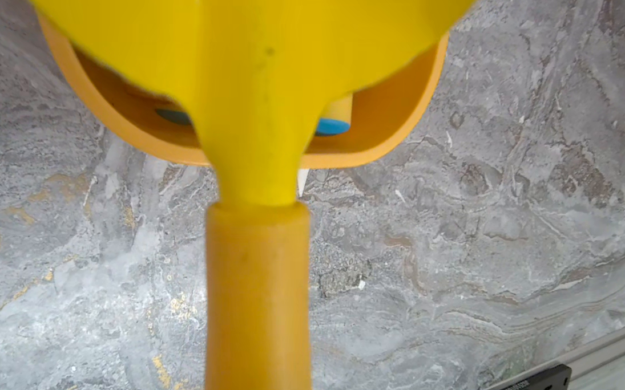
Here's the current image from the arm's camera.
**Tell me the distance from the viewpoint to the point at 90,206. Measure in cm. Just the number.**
17.4

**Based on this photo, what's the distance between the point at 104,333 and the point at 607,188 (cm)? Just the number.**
48.2

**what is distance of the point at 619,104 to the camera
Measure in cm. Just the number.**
41.5

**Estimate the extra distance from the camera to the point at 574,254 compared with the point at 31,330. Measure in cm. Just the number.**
27.0

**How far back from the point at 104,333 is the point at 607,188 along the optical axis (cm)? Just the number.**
25.4

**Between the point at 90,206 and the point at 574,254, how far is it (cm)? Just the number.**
46.0

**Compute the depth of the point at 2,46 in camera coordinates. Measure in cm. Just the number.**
14.8

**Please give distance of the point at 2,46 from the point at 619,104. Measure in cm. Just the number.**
48.6

